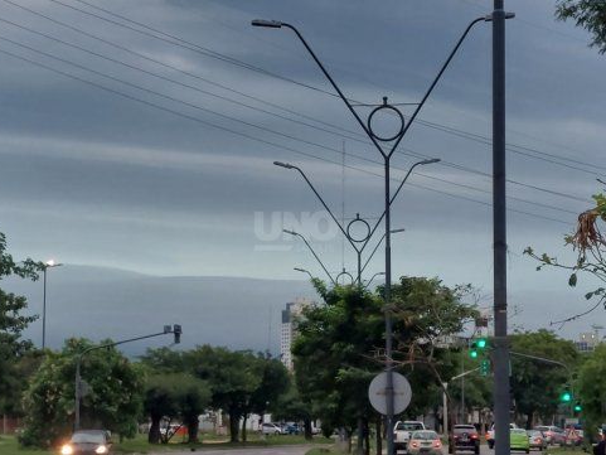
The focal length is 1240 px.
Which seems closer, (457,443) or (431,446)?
(431,446)

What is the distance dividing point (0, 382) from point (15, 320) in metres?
3.10

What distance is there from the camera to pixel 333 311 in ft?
152

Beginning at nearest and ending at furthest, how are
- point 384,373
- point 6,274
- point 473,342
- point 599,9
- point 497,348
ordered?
point 497,348
point 599,9
point 384,373
point 473,342
point 6,274

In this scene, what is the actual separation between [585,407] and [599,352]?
9.94 feet

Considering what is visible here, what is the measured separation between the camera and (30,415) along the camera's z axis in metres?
79.0

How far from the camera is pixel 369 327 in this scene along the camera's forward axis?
45416mm

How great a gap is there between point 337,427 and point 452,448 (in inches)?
202

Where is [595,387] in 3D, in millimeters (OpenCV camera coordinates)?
(15371, 8415, 65297)

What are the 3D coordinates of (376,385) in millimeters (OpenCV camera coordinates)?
(1561, 3364, 26448)

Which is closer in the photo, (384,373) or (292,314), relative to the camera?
(384,373)

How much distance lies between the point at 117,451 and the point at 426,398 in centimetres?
3318

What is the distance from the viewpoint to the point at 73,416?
255ft

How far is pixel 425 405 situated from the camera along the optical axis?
162 feet

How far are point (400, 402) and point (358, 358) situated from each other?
1991cm

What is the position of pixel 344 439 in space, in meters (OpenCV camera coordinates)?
(2.28, 11.62, 67.98)

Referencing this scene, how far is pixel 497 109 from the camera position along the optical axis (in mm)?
14786

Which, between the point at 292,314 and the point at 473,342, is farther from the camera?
the point at 292,314

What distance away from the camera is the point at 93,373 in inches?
3140

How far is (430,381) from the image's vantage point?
46.4 metres

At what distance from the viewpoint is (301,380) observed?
49630 mm

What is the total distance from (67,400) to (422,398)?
35034 mm

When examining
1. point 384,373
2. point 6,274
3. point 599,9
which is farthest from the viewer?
point 6,274
